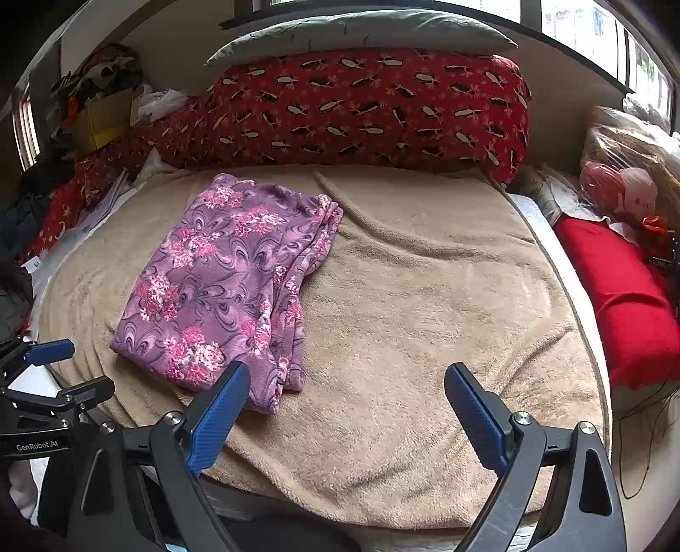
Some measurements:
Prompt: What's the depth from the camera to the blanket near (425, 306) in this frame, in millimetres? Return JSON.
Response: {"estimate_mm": 257}

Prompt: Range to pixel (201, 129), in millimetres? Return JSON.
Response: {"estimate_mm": 530}

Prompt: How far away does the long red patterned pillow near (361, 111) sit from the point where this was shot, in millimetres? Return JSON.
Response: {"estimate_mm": 460}

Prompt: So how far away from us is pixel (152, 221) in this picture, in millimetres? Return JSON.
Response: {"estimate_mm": 390}

